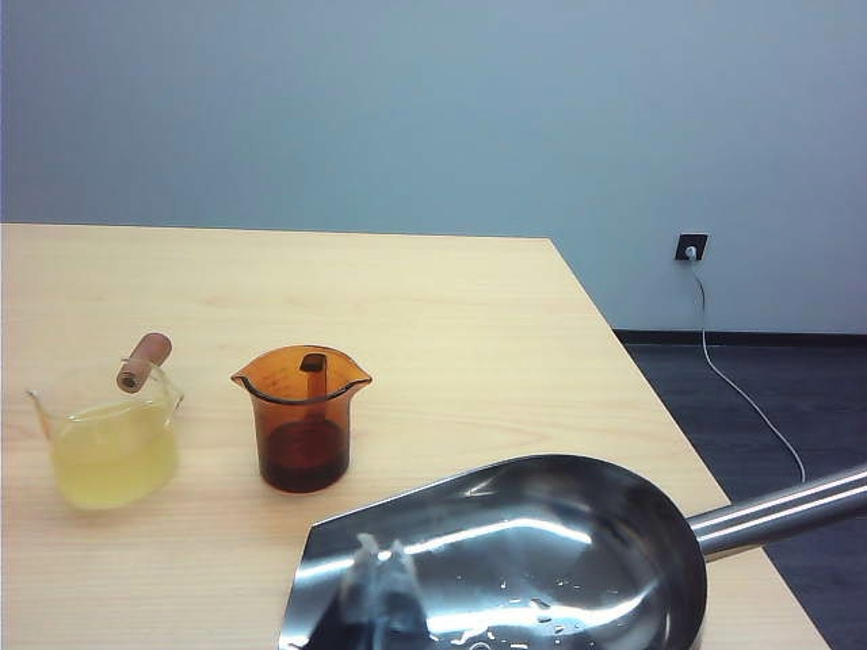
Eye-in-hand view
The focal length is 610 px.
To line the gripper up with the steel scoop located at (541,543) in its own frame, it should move 0.051m right and 0.148m down.
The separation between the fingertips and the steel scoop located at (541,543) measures 0.199m.
